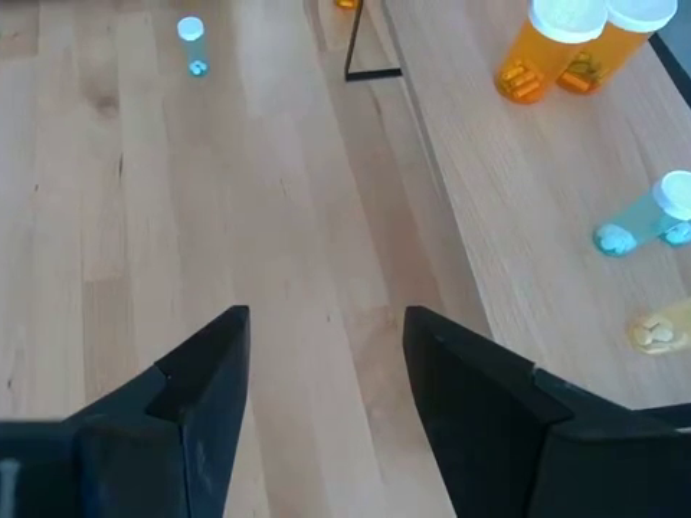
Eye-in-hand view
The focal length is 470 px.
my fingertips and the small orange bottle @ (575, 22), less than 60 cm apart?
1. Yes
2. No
1
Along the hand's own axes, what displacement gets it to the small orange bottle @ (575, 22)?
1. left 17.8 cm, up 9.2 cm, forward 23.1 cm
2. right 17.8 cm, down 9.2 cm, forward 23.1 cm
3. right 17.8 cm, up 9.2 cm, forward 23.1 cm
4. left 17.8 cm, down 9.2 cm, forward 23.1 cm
3
